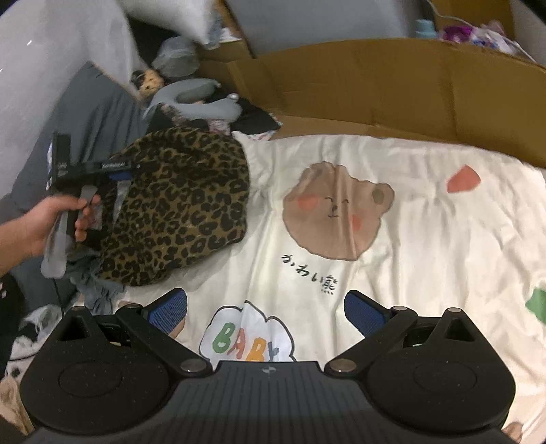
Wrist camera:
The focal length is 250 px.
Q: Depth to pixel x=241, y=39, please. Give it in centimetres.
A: 57.8 cm
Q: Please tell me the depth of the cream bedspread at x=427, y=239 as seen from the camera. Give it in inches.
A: 12.2 in
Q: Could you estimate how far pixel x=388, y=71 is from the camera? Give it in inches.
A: 15.7 in
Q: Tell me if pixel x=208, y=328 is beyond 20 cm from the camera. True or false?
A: true
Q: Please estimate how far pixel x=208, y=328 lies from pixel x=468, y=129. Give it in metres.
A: 0.596 m
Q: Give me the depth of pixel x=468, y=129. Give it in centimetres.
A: 35.1 cm
